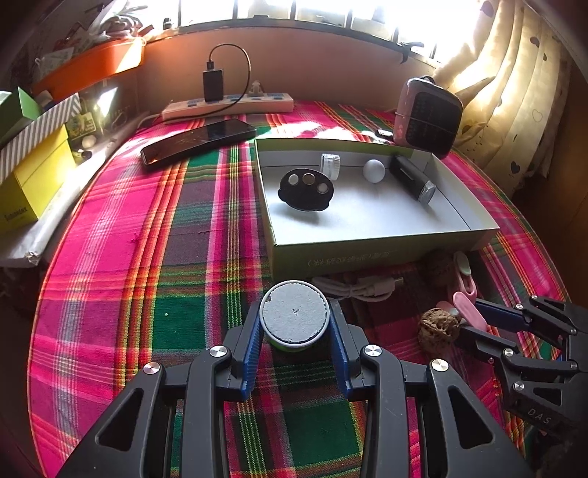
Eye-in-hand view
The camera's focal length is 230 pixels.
I'm curious how wide the grey lid is. Report lengths in cm.
Answer:
3.4 centimetres
Which one is farther, camera-wise: the grey lid or the open cardboard box?
Answer:
the open cardboard box
Could you figure out which of the power strip and the phone is farther away?
Answer:
the power strip
